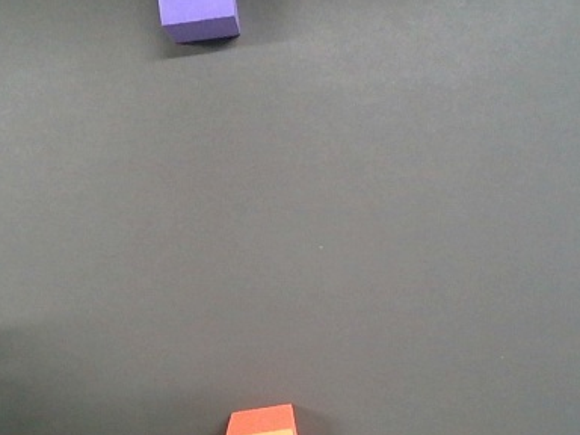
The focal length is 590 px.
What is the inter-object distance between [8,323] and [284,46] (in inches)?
14.87

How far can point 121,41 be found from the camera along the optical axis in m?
0.55

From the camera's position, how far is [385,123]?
21.69 inches

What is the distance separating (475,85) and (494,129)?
44mm

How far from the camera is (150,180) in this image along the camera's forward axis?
55.1 cm

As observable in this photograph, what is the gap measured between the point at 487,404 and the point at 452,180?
8.60 inches

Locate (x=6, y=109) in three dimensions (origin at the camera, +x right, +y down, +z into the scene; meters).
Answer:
(-0.269, -0.102, 0.547)

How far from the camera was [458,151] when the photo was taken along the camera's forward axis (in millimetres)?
553

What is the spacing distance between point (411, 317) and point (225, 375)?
0.616 feet

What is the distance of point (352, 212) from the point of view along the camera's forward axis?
0.55 m

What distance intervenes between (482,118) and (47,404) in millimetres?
502

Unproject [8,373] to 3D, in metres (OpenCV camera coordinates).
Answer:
(-0.282, 0.156, 0.558)

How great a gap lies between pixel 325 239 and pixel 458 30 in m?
0.22

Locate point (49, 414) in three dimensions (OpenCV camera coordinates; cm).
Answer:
(-24.3, 19.8, 56.0)

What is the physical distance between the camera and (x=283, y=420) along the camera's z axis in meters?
0.53

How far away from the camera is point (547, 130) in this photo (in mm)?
553

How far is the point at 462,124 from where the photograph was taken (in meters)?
0.55

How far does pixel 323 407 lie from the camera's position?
0.56m
